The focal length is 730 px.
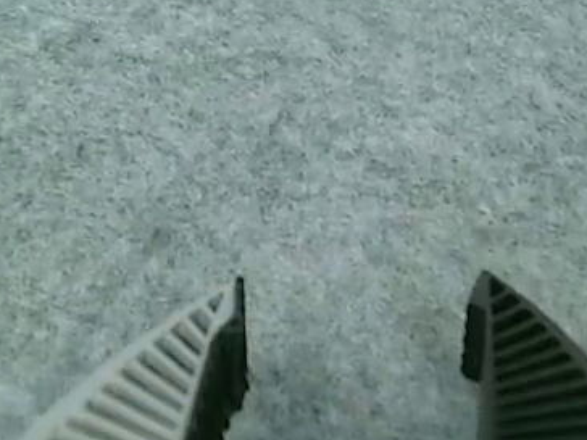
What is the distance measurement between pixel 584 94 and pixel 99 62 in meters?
0.176

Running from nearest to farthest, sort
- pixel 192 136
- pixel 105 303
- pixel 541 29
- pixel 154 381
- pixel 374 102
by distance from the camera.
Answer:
pixel 154 381 < pixel 105 303 < pixel 192 136 < pixel 374 102 < pixel 541 29

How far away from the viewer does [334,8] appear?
0.845 ft

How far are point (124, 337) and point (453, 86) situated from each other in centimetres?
14.3

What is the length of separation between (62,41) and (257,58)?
6.1 centimetres

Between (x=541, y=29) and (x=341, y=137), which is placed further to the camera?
(x=541, y=29)

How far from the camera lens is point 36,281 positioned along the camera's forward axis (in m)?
0.187

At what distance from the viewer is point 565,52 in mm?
278

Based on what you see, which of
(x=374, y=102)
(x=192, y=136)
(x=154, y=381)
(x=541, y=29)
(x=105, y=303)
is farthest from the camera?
(x=541, y=29)

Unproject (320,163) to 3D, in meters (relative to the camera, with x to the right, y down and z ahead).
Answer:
(0.008, -0.017, 0.224)

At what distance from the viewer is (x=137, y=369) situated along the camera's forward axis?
0.104m

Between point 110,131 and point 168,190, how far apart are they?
25mm

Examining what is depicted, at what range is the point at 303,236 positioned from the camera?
21.0cm

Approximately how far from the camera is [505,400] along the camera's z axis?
9.7 centimetres

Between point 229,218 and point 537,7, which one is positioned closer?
point 229,218

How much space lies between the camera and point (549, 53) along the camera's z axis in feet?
0.903

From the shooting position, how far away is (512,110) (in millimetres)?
255

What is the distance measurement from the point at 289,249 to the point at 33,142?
77 millimetres

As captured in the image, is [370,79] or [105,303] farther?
[370,79]

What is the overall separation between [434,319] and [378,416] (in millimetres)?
33

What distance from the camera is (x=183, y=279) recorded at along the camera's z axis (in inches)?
7.70

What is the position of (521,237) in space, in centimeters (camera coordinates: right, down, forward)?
(7.3, 0.6, 23.0)

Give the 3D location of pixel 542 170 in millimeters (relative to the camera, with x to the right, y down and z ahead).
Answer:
(85, -17, 246)
